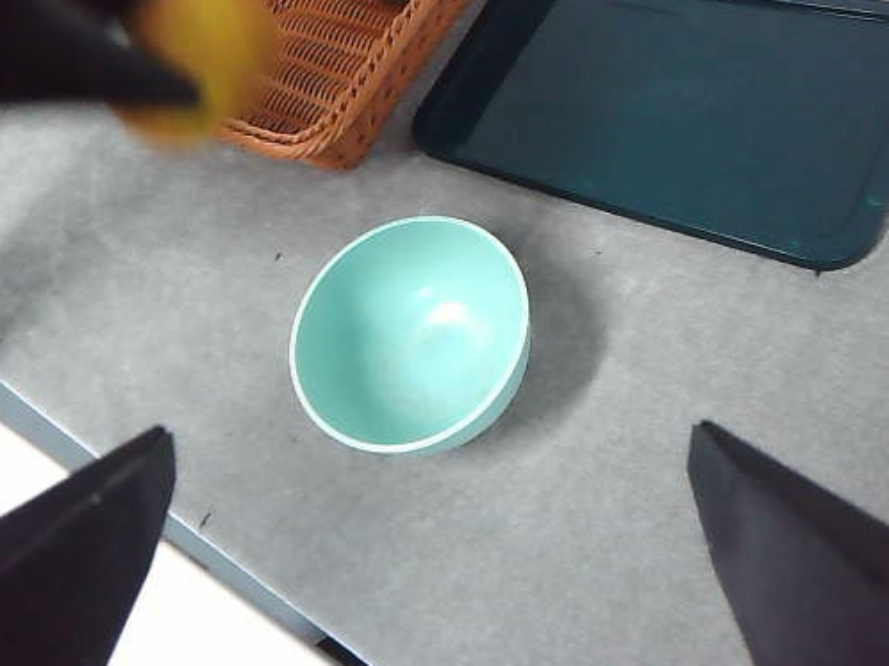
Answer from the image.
Project the fingertip-to-black tray near <748, 116> vector onto the approach axis: how long is it?
A: 0.320 m
B: 0.464 m
C: 0.672 m

A

Project the fingertip-to-brown wicker basket near <348, 102> vector onto the approach axis: how long is it?
A: 0.603 m
B: 1.039 m
C: 0.350 m
D: 0.203 m

C

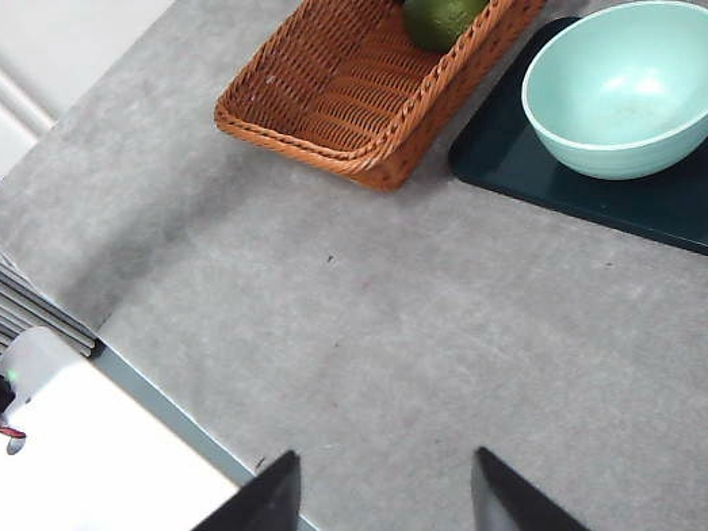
Project the fingertip-to-fruit near <436, 23> vector onto the approach axis: how long is it?
A: 0.410 m
B: 1.574 m
C: 0.803 m
D: 0.209 m

A

Project the fingertip-to-bowl near <630, 87> vector onto the approach axis: how long is it?
A: 0.333 m
B: 0.166 m

A

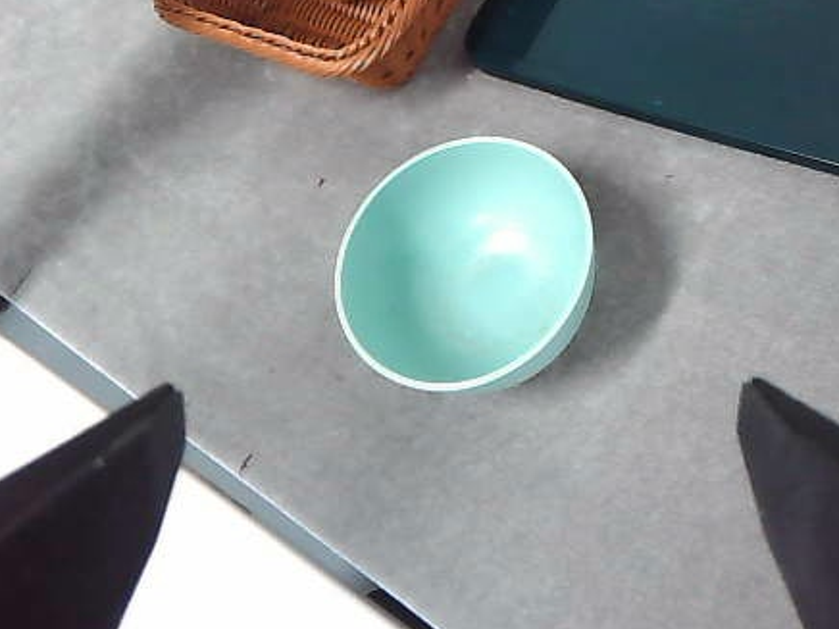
Project the fingertip-to-black tray near <828, 25> vector onto the approach axis: how long is it?
A: 0.617 m
B: 0.319 m

B

